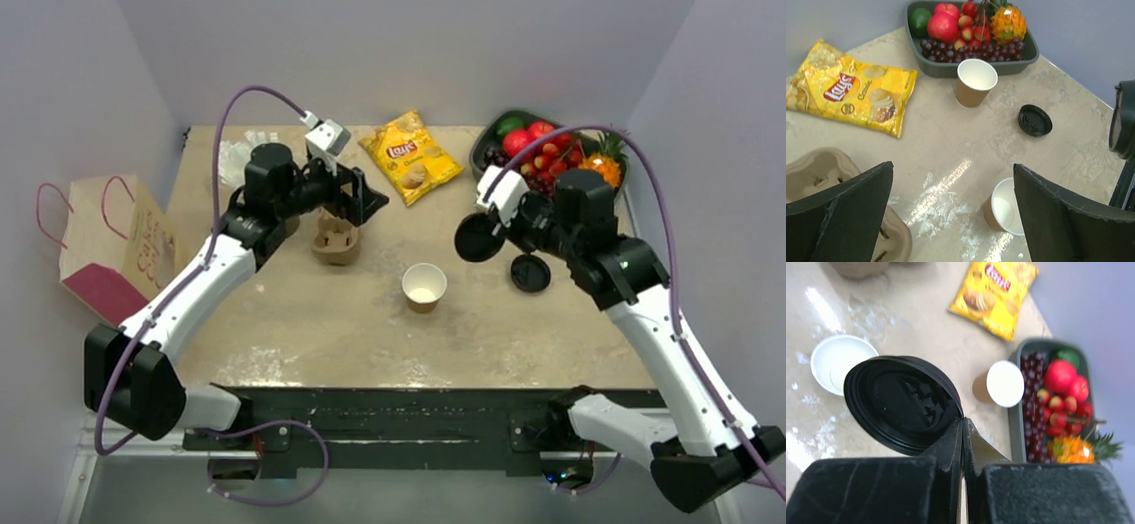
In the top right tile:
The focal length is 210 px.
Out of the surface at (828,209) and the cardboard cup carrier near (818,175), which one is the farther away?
The cardboard cup carrier near (818,175).

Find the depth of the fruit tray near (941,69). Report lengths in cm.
49.7 cm.

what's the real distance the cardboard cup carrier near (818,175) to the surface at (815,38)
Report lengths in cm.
30.6 cm.

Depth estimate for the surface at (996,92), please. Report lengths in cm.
56.6 cm.

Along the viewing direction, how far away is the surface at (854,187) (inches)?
3.8 in.

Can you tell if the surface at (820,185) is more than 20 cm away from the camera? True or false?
True.

